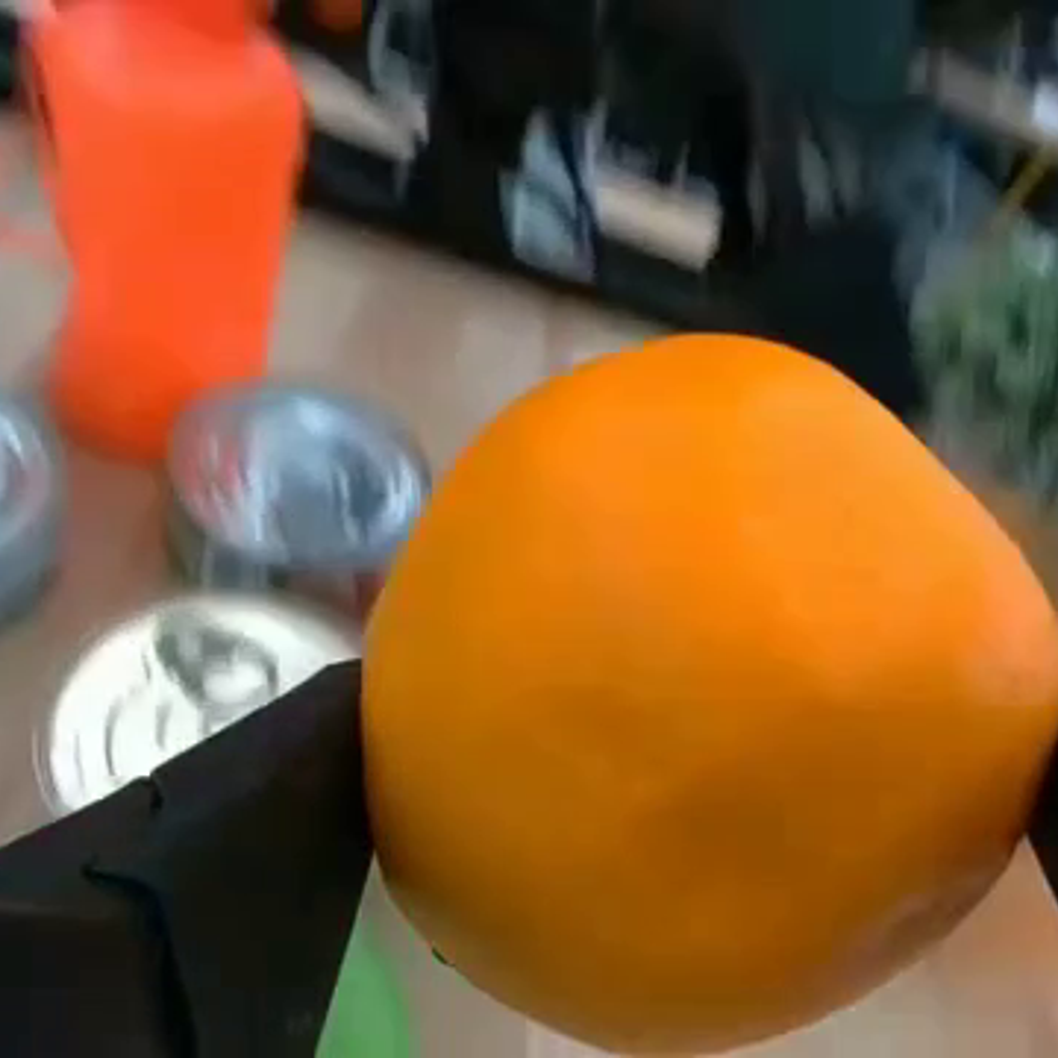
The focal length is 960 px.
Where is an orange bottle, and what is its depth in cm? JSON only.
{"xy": [168, 98], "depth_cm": 25.2}
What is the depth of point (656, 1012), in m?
0.086
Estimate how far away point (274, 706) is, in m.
0.091
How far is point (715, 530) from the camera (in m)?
0.080
